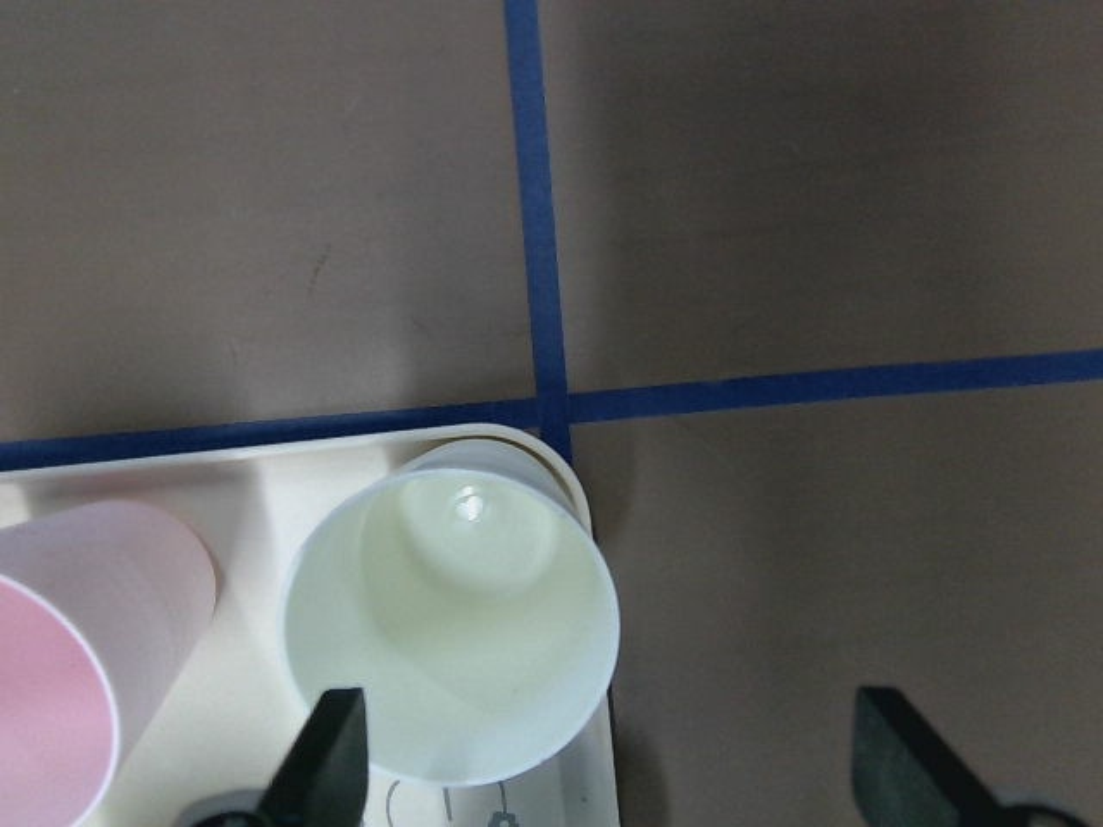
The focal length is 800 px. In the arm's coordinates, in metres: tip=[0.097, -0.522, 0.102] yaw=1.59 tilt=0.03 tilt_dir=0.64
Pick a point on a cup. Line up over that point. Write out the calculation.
Cup: at (105, 581)
Going straight down, the gripper lands at: (608, 649)
Error right in the image: about -0.126 m
Error up in the image: about 0.013 m
Image right, in the arm's axes = (cos(yaw), sin(yaw)) = (cos(1.59), sin(1.59)) = (-0.019, 1.000)
Image up, in the arm's axes = (-sin(yaw), cos(yaw)) = (-1.000, -0.019)
Move = error right * image right + error up * image up = -0.126 * (-0.019, 1.000) + 0.013 * (-1.000, -0.019) = (-0.011, -0.126) m
Goal = tip + move = (0.097, -0.522) + (-0.011, -0.126) = (0.086, -0.648) m
Distance to move = sqrt((-0.011)^2 + (-0.126)^2) = 0.126 m
Lined up before moving (within 0.02 m)? 0.126 >= 0.02, so no
